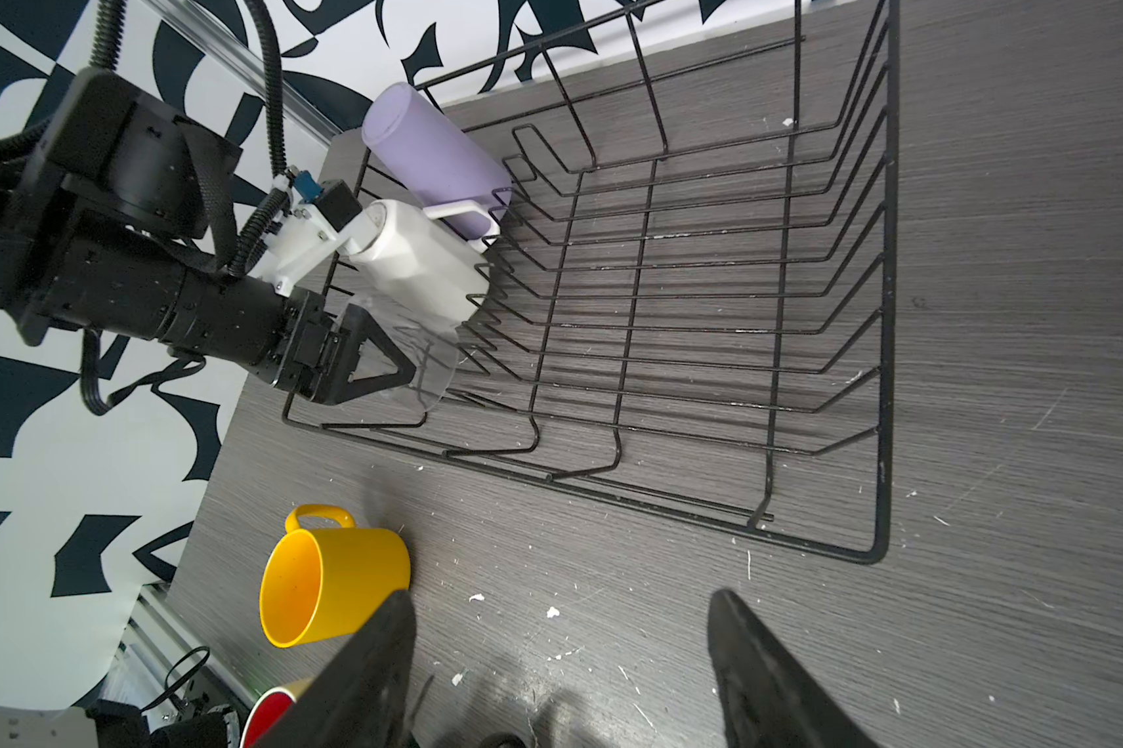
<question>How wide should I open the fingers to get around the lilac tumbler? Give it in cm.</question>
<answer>around 6.7 centimetres</answer>
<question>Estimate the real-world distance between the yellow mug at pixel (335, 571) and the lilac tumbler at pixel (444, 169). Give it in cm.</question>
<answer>around 32.0 centimetres</answer>
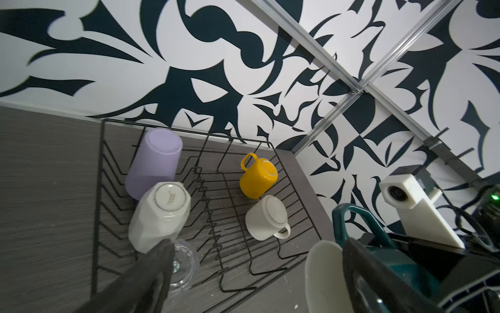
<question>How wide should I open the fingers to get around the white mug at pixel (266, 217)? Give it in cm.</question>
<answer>around 11.0 centimetres</answer>
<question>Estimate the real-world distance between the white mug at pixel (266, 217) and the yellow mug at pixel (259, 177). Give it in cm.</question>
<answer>around 10.9 centimetres</answer>
